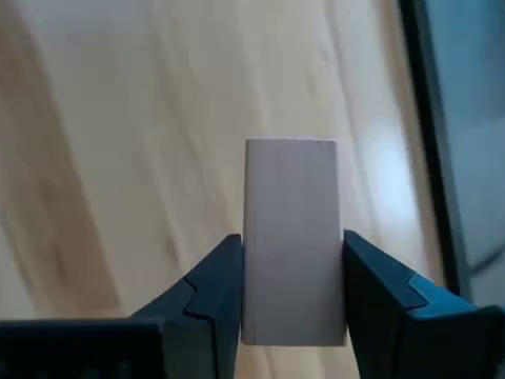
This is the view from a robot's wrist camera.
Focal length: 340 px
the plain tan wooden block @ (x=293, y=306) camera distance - 3.7 inches
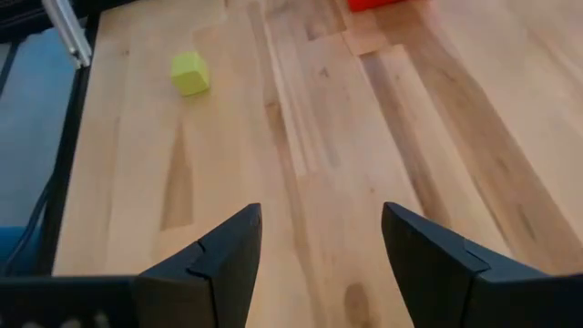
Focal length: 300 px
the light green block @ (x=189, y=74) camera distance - 11.4 inches
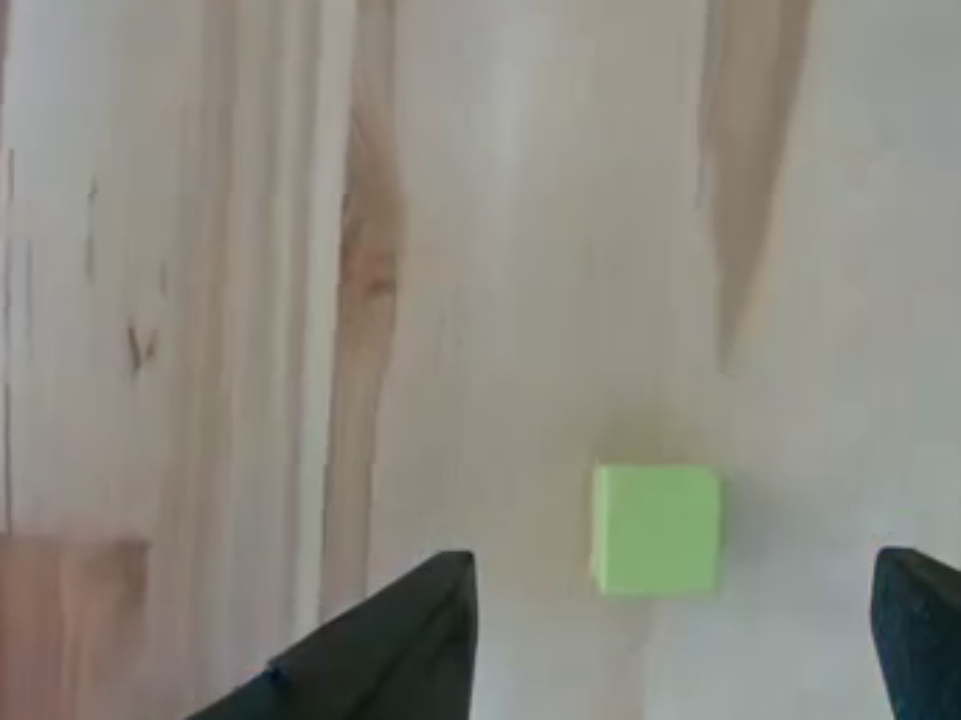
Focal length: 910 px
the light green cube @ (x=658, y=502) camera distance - 9.8 inches
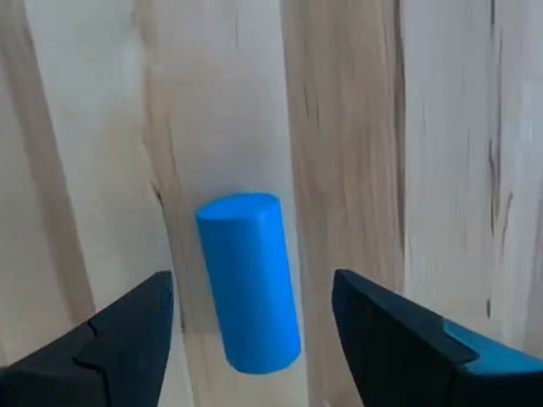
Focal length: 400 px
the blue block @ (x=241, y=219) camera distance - 5.2 inches
